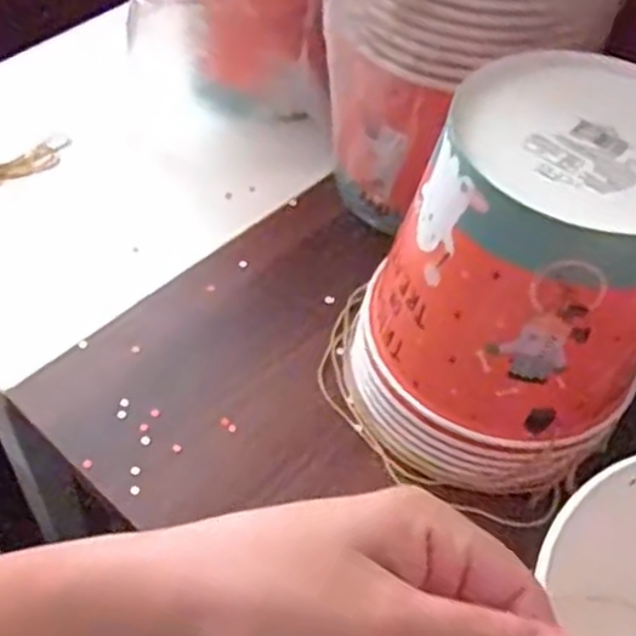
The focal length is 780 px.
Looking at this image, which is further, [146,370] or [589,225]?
[146,370]

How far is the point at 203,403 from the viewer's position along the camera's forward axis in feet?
1.57

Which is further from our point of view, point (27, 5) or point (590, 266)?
point (27, 5)

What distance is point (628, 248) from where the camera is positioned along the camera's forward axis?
350 mm

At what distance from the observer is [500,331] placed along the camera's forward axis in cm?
37.8

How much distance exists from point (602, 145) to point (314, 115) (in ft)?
0.99

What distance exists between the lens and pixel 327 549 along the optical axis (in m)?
0.21

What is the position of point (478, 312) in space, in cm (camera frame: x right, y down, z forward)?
(7.4, 0.0, 38.0)

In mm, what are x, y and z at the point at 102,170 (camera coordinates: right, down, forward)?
(-168, -110, 610)

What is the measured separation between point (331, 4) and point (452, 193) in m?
0.17

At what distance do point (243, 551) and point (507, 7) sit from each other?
340 millimetres

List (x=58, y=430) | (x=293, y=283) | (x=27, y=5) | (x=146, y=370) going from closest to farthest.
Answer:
(x=58, y=430) < (x=146, y=370) < (x=293, y=283) < (x=27, y=5)

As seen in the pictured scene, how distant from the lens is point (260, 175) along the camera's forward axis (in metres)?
0.62

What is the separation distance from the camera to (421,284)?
0.41 metres

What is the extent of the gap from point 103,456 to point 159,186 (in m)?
0.24

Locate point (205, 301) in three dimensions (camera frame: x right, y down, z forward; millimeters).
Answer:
(-77, -9, 528)

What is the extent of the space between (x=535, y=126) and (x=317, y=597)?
0.895 feet

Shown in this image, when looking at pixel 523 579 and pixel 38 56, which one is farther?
pixel 38 56

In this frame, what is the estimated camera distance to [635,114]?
405mm

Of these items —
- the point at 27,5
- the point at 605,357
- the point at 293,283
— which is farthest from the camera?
the point at 27,5

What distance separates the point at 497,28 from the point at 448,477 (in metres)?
0.24

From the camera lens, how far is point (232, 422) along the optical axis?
1.554ft

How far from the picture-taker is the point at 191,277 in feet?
1.79
